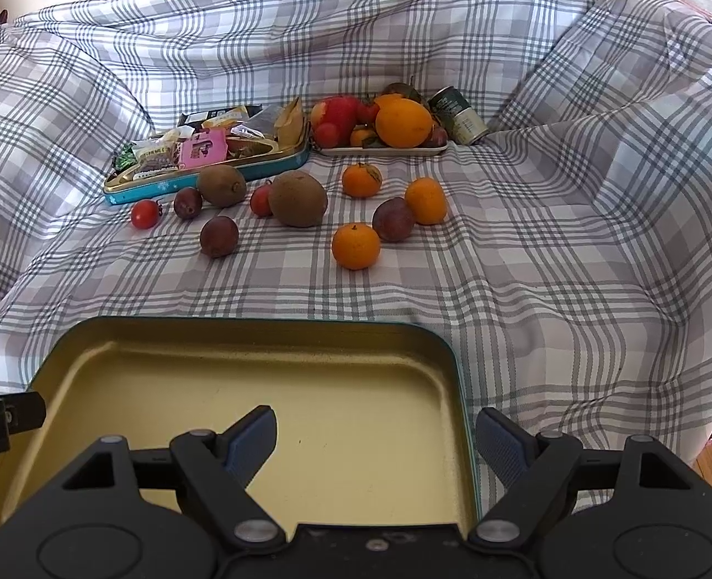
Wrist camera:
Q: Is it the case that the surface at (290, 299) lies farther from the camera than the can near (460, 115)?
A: nope
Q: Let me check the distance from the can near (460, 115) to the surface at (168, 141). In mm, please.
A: The distance is about 432 mm.
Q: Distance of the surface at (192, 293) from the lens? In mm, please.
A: I'd estimate 338 mm.
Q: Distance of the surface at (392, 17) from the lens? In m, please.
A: About 0.529 m from the camera.
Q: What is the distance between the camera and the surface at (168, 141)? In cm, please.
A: Roughly 52.5 cm from the viewpoint.
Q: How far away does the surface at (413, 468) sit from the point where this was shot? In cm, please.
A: Maybe 22.9 cm.
